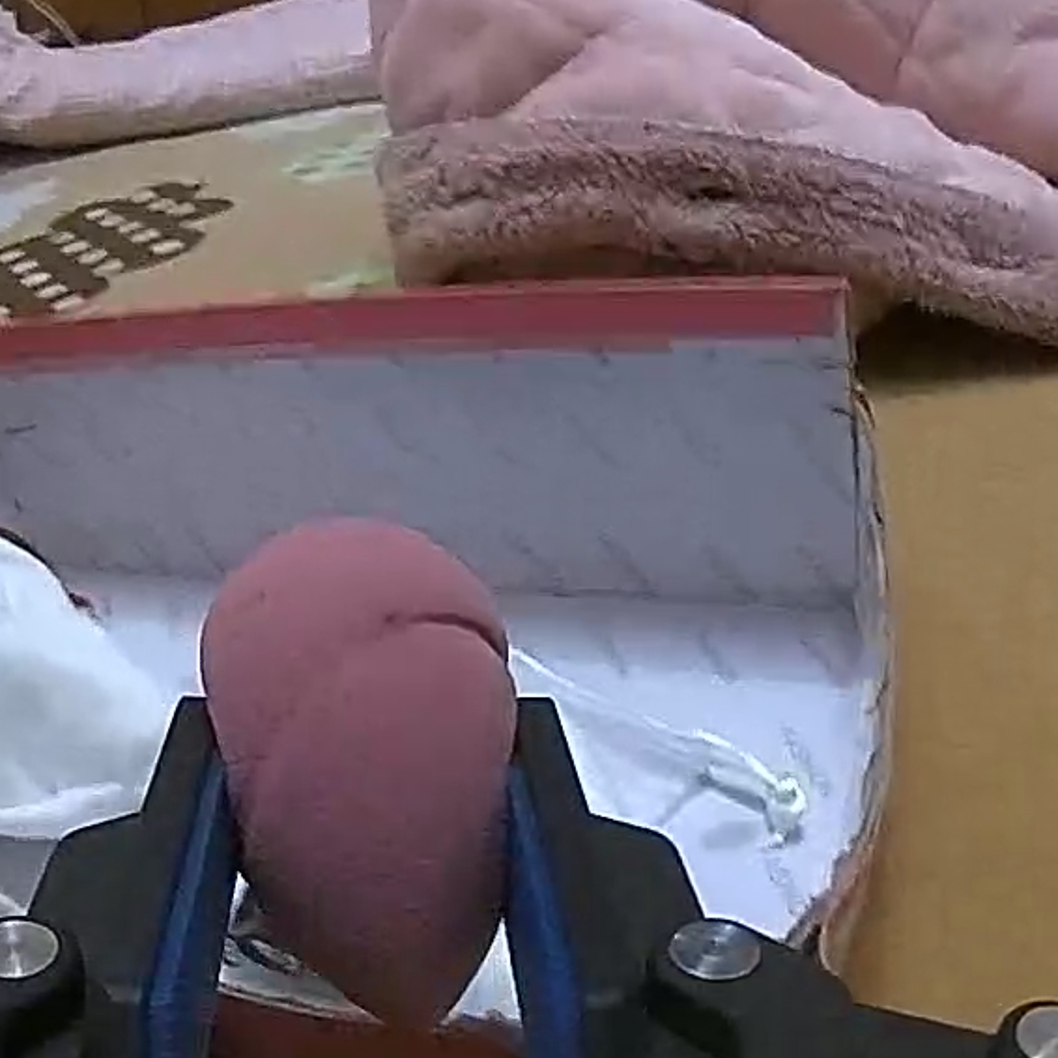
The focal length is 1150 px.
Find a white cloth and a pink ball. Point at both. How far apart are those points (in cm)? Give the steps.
White cloth: at (25, 729), depth: about 24.1 cm
Pink ball: at (357, 653), depth: about 10.8 cm
Gap across the image: about 8.7 cm
Depth gap = 24.1 - 10.8 = 13.3 cm
Straight-line distance = sqrt(gap across the image^2 + depth gap^2) = sqrt(8.7^2 + 13.3^2) = 15.9 cm
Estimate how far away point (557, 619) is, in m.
0.297
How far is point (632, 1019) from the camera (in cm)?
7.3
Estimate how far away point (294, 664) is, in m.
0.107
